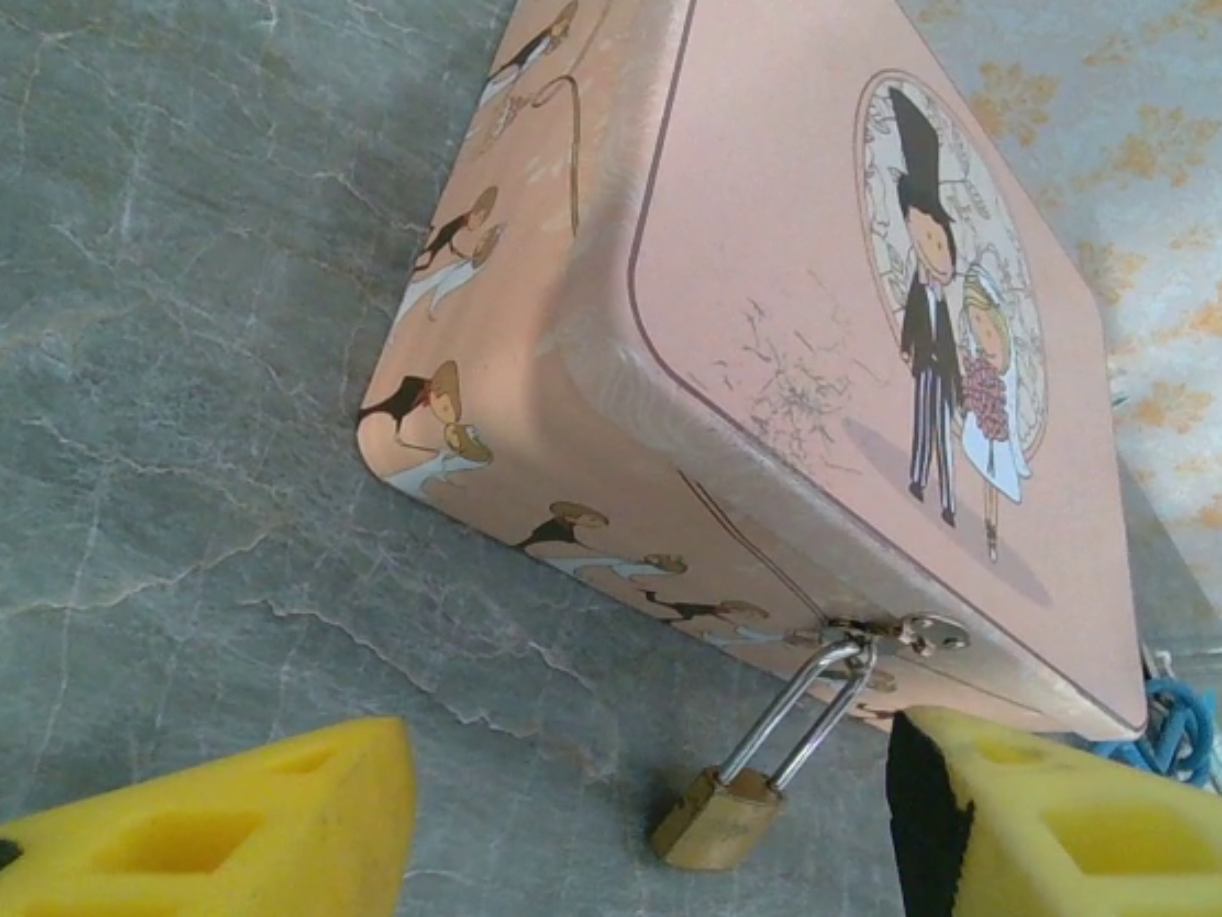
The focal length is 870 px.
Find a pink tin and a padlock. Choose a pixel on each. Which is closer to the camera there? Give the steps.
Pink tin: at (743, 346), depth ≈ 15.5 cm
Padlock: at (732, 801), depth ≈ 21.5 cm
Comparison: 15.5 < 21.5
Closer: pink tin
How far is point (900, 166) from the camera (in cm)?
22.7
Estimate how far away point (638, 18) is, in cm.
16.9
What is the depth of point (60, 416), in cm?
15.0
